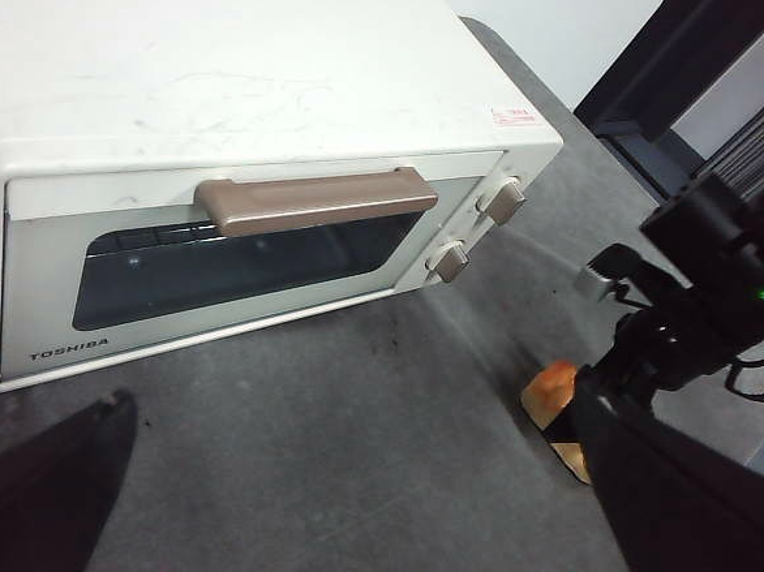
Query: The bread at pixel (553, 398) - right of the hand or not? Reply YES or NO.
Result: YES
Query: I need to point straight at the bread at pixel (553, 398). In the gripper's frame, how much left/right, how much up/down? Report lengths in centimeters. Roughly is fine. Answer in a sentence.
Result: It's 17 centimetres right and 22 centimetres down in the gripper's frame.
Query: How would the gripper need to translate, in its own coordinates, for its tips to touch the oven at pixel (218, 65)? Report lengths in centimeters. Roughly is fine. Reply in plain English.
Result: 7 centimetres left, 6 centimetres up and 21 centimetres forward to reach the oven at pixel (218, 65).
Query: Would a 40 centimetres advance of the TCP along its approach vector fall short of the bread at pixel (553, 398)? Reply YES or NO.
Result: NO
